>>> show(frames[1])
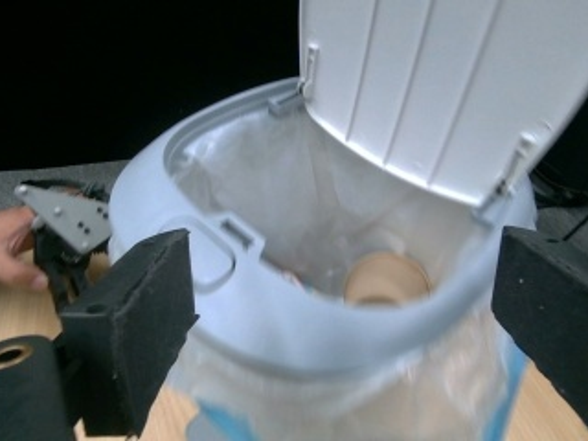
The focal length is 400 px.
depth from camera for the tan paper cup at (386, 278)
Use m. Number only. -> 0.340
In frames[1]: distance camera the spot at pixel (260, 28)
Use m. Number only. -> 1.242
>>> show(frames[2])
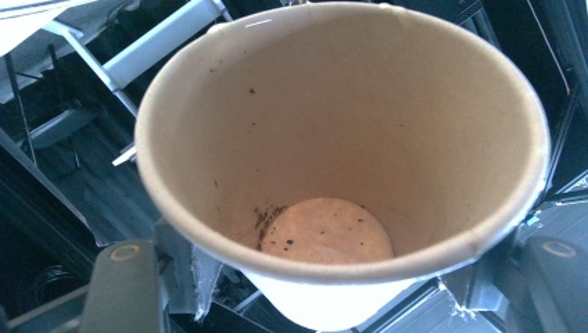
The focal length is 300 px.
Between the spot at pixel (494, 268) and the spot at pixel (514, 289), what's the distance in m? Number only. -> 0.005
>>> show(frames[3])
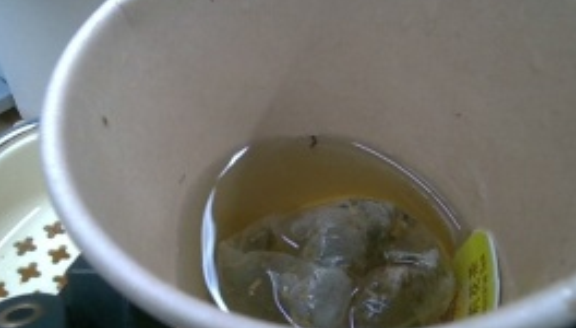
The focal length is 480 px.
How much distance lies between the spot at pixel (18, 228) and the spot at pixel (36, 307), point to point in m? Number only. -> 0.118
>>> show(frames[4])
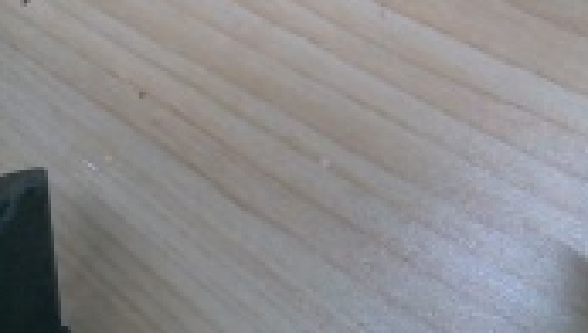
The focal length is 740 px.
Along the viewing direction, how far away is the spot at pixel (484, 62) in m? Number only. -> 0.123
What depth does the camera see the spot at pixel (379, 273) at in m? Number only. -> 0.106
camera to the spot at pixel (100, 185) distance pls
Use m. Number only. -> 0.111
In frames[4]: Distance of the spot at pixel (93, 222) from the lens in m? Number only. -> 0.108
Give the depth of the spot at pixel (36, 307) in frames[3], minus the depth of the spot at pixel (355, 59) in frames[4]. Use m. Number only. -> -0.057
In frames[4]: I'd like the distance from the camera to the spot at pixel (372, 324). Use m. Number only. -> 0.102
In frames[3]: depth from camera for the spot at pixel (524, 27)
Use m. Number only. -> 0.082
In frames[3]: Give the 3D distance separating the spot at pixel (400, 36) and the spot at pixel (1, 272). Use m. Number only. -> 0.148
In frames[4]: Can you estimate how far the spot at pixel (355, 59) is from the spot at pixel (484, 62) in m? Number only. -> 0.021
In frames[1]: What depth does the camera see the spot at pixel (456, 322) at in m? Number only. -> 0.153
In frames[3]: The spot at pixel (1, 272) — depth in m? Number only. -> 0.158
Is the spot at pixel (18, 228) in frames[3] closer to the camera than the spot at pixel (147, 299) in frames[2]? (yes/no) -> no
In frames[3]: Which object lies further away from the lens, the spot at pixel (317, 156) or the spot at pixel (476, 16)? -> spot at pixel (317, 156)
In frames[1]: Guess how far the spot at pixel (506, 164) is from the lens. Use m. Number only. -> 0.201
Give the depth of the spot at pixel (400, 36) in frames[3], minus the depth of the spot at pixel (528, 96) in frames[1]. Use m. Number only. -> -0.080
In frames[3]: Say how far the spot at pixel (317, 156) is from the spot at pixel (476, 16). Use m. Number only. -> 0.060
